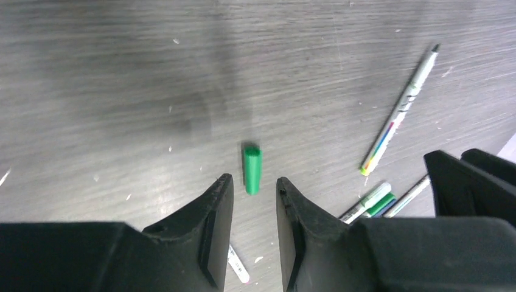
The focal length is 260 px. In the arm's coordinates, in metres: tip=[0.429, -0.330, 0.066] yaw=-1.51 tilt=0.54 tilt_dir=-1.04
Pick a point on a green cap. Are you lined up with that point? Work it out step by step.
Green cap: pixel (251, 152)
Where the gripper would land: (227, 144)
Error right in the image ≈ 0.016 m
Error up in the image ≈ -0.008 m
Image right, in the arm's axes = (cos(yaw), sin(yaw)) = (cos(-1.51), sin(-1.51)) = (0.061, -0.998)
Image up, in the arm's axes = (-sin(yaw), cos(yaw)) = (0.998, 0.061)
Move = error right · image right + error up · image up = 0.016 · (0.061, -0.998) + (-0.008) · (0.998, 0.061) = (-0.007, -0.016) m
Goal = tip + move = (0.429, -0.330) + (-0.007, -0.016) = (0.422, -0.346) m
Length of the move = √((-0.007)² + (-0.016)²) = 0.017 m
Lined up (within 0.02 m)? 0.017 < 0.02, so yes
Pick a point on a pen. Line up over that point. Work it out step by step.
Pen: pixel (412, 89)
Where the gripper would land: (227, 144)
Error right in the image ≈ 0.168 m
Error up in the image ≈ 0.010 m
Image right, in the arm's axes = (cos(yaw), sin(yaw)) = (cos(-1.51), sin(-1.51)) = (0.061, -0.998)
Image up, in the arm's axes = (-sin(yaw), cos(yaw)) = (0.998, 0.061)
Move = error right · image right + error up · image up = 0.168 · (0.061, -0.998) + 0.010 · (0.998, 0.061) = (0.020, -0.167) m
Goal = tip + move = (0.429, -0.330) + (0.020, -0.167) = (0.449, -0.497) m
Length of the move = √(0.020² + (-0.167)²) = 0.168 m
Lined up before the move (within 0.02 m)? 0.168 ≥ 0.02, so no
